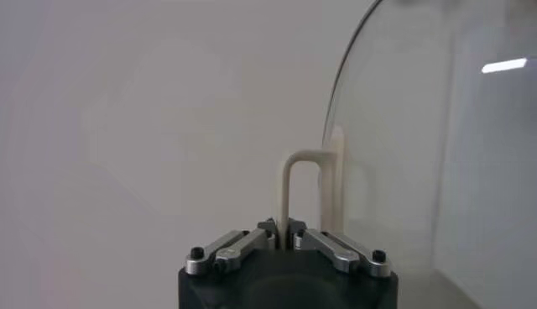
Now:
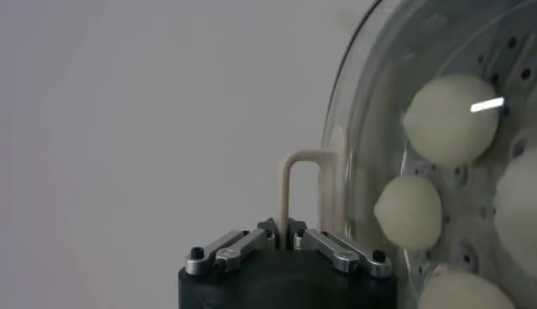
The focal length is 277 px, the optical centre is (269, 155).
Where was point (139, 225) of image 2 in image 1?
[192, 35]
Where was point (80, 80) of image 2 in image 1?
out of view
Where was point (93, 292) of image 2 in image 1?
[159, 93]
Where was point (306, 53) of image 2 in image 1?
out of view
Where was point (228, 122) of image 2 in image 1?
out of view
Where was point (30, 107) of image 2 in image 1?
out of view
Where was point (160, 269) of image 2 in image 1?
[214, 73]
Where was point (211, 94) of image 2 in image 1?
out of view
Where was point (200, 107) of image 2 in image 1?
out of view
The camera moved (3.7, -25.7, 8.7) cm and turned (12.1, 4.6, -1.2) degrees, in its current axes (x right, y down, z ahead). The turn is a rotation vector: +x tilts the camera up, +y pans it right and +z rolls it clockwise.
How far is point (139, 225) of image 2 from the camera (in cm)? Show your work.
Match in image 1: (192, 35)
Lens distortion: small
Corrected for the turn = (192, 35) rotated by (-12.1, -4.6, 1.2) degrees = (175, 96)
Disparity in y = 96 - 225 = -129 px
Pixels from centre = 96 - 155 = -59 px
Depth = (focal length × move down - pixels from centre × move ahead) / disparity = (277 × (-25.7) - (-59) × 8.7) / (-129) = (-7118.9 - (-513.3)) / (-129) = -6605.6 / (-129) = 51.2 cm
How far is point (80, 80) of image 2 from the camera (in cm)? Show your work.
Match in image 1: out of view, so can't triangulate
Estimated depth ≈ 52.8 cm
